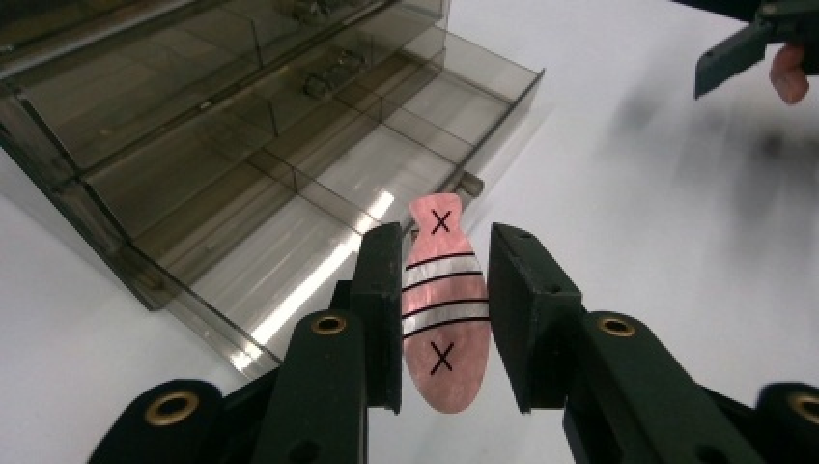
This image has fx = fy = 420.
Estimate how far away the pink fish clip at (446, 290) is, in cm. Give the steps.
Real size ≈ 4.9 cm
Endpoints: (446, 194), (446, 412)
Size in the image = 412 − 194 = 218 px
Distance from the camera = focal length × real size ÷ size in the image = 420 × 4.9 ÷ 218 = 9.4 cm
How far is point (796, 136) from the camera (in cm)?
28.4
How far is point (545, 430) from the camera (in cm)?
15.8
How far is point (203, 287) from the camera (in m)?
0.18
